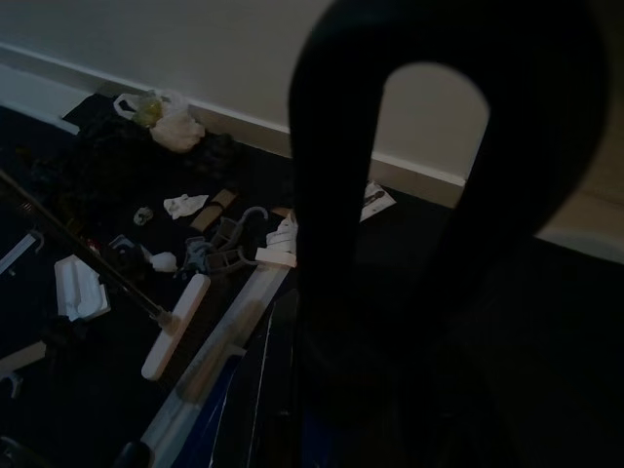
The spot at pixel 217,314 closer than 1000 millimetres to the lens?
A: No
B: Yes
B
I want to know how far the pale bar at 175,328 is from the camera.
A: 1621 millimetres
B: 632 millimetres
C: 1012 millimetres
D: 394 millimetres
B
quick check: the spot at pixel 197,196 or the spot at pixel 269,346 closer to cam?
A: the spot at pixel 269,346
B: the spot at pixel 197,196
A
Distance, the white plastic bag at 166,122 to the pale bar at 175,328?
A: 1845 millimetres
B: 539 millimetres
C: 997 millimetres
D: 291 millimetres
B
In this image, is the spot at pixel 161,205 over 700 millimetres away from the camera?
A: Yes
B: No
A
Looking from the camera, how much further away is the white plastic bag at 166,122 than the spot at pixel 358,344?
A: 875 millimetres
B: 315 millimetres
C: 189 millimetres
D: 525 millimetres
A
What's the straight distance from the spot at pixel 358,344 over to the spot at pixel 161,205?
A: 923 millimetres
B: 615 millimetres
A
